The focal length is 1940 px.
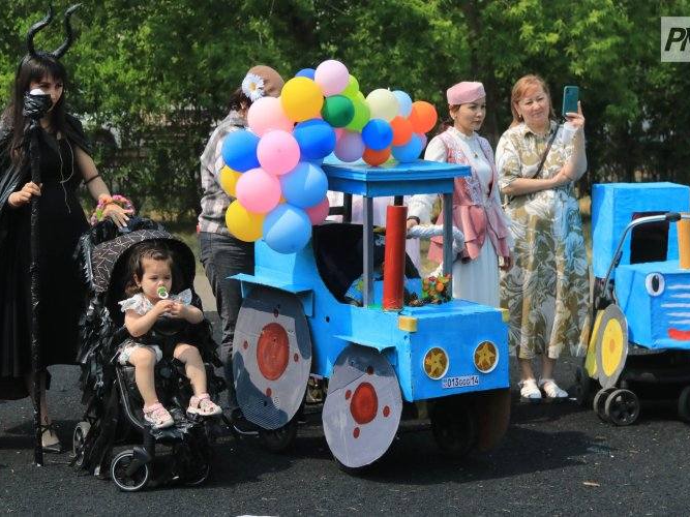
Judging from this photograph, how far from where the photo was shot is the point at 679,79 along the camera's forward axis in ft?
87.1

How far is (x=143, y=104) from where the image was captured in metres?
23.3

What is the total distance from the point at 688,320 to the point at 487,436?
178 centimetres

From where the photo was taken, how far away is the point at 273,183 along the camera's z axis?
9076 millimetres

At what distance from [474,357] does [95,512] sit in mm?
1872

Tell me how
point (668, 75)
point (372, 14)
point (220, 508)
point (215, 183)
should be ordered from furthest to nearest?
point (668, 75) → point (372, 14) → point (215, 183) → point (220, 508)

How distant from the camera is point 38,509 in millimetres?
8648

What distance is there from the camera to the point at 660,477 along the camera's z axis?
929 cm

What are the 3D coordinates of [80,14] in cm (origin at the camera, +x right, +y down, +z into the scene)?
(-301, -277, 2201)

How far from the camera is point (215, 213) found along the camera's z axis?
1060cm

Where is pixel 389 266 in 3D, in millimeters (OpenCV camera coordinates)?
(207, 36, 9030)

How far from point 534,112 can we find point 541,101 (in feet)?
0.24

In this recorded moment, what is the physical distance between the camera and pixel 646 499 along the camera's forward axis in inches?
344

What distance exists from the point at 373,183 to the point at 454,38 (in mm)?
11808

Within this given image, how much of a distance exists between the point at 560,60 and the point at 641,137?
5.04 meters

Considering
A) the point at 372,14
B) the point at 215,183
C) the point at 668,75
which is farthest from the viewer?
the point at 668,75

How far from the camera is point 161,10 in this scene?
2205cm

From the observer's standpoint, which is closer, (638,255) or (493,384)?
(493,384)

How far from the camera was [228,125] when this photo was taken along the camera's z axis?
1048 cm

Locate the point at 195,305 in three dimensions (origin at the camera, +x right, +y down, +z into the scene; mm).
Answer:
(-735, 231, 9502)

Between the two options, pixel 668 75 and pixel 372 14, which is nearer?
pixel 372 14

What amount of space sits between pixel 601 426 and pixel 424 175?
226 centimetres

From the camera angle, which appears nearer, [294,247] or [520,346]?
[294,247]
